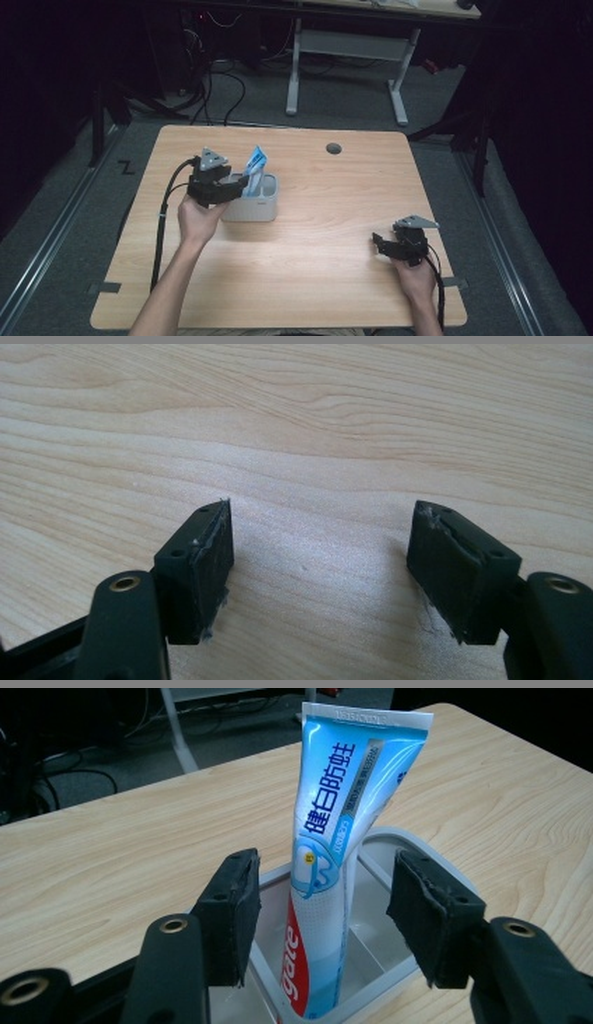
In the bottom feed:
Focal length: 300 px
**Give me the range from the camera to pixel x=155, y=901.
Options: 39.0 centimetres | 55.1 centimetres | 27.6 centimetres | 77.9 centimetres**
27.6 centimetres

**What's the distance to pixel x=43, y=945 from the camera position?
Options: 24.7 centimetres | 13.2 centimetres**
24.7 centimetres

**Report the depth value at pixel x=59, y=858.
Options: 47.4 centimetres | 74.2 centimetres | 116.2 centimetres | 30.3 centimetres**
30.3 centimetres

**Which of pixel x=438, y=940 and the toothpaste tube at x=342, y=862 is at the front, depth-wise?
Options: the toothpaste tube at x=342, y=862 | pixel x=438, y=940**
pixel x=438, y=940

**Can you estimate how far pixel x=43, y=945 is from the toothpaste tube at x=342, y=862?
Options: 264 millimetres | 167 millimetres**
264 millimetres

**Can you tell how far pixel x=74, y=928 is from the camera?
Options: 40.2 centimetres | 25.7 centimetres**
25.7 centimetres

